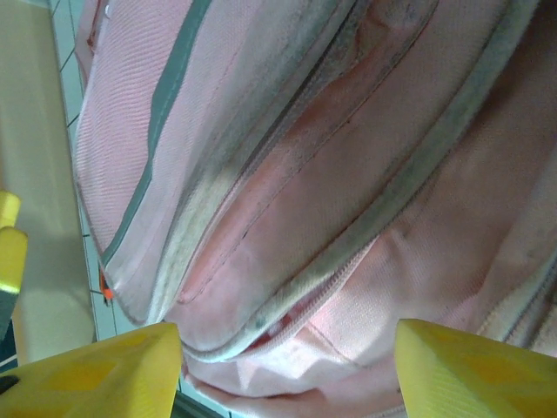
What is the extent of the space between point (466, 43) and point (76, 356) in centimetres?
11.4

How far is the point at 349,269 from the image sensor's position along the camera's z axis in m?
0.112

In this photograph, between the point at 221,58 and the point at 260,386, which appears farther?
the point at 260,386

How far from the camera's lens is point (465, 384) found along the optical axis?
0.059 metres

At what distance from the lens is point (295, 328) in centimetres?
12.6

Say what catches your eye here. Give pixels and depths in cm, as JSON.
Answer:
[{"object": "backpack", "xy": [331, 174], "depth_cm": 10.6}]

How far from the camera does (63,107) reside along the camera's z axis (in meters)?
0.667

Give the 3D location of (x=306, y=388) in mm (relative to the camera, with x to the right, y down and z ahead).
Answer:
(12, 76, 147)

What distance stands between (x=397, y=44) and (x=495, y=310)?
0.075 metres

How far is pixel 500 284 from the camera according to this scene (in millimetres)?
89

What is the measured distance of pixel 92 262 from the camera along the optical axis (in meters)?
0.594

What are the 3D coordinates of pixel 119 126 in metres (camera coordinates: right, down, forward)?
(-0.082, -0.045, 0.178)

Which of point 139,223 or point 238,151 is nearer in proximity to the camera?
point 238,151

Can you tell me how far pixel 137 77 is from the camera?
0.160 meters

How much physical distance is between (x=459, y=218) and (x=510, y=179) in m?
0.016

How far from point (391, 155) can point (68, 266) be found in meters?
0.716

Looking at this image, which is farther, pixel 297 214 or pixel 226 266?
pixel 226 266

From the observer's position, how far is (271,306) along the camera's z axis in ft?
0.406
